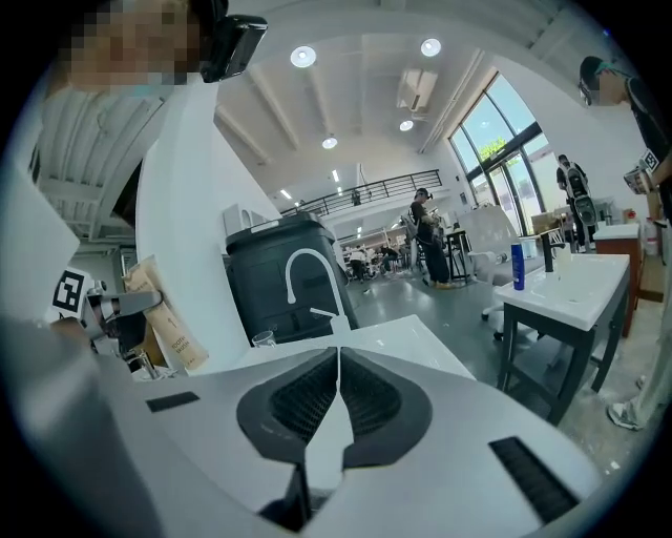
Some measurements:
lens-to-black cabinet at pixel (x=275, y=264) distance (cm)	70
lens-to-point (x=361, y=186) distance (cm)	550
camera-to-point (x=404, y=369) distance (cm)	7
